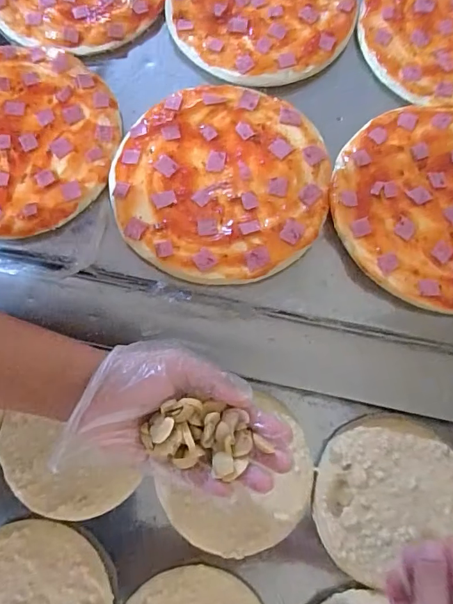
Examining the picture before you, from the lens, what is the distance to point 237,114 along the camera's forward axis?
1.390 ft

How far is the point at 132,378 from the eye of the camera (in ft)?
1.05

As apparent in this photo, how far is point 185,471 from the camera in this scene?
1.135ft

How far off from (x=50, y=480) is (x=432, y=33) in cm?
58.6

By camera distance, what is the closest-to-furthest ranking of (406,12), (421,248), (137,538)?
(421,248)
(406,12)
(137,538)

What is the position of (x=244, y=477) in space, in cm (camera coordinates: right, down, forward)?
(1.3, 12.6, 34.0)

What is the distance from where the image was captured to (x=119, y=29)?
449mm

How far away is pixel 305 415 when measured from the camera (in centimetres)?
46.3

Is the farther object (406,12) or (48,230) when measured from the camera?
(406,12)

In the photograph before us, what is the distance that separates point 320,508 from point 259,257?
240 mm

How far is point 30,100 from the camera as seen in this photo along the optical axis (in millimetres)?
422

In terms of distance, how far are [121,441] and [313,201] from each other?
26.2 cm

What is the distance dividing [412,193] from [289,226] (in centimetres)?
12.2

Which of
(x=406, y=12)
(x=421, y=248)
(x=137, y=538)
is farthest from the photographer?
(x=137, y=538)

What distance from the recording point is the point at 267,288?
40.6 centimetres

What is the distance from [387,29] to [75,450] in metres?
0.50

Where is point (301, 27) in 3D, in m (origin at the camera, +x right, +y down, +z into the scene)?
(0.080, -0.294, 0.449)

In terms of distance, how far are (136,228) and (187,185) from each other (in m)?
0.06

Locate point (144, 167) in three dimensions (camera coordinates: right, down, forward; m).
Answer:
(-0.077, -0.128, 0.405)

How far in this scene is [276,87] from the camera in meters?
0.45

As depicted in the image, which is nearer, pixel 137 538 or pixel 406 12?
pixel 406 12

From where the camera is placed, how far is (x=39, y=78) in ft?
1.41

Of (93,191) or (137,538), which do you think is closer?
(93,191)
